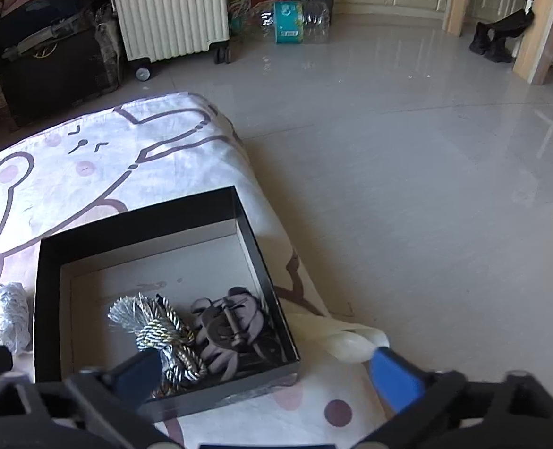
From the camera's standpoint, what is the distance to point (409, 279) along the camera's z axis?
53.4 centimetres

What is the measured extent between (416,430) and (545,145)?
1195mm

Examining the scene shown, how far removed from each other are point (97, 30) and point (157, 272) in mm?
914

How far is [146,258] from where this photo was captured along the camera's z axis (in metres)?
0.345

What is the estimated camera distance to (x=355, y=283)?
530 millimetres

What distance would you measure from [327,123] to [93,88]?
0.728 meters

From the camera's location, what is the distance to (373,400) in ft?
0.896

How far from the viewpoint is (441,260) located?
0.559 meters

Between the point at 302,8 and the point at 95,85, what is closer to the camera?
the point at 95,85

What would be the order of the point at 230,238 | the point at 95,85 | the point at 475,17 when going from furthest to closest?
the point at 475,17 > the point at 95,85 > the point at 230,238

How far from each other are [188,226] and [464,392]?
0.300 m

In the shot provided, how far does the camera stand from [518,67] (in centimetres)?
123.3

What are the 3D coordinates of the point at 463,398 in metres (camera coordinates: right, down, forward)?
(0.047, 0.042, 0.070)

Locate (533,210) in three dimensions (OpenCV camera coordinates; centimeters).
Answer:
(59.4, -5.0, 65.5)

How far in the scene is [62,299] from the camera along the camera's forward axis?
290mm

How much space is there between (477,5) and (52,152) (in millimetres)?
2401

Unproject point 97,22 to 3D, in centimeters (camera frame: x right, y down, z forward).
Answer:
(-54.6, -64.9, 86.3)

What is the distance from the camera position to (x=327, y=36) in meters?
1.197

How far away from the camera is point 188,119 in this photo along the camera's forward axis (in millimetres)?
529

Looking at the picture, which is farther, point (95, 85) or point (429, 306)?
point (95, 85)

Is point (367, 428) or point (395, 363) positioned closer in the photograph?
point (395, 363)

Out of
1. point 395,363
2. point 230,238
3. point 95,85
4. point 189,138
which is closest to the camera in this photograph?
point 395,363

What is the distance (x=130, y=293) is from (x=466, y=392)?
1.027ft
